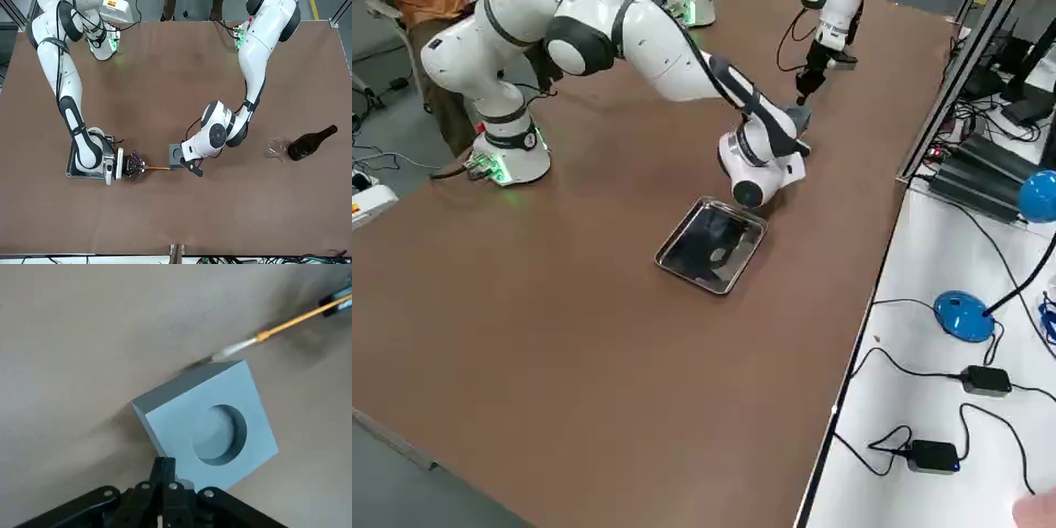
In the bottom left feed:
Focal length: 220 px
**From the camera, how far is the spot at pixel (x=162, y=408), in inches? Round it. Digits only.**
6

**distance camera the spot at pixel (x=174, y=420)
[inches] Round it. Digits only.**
6

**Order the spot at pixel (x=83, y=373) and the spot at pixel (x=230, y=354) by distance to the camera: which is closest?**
spot at pixel (x=83, y=373)

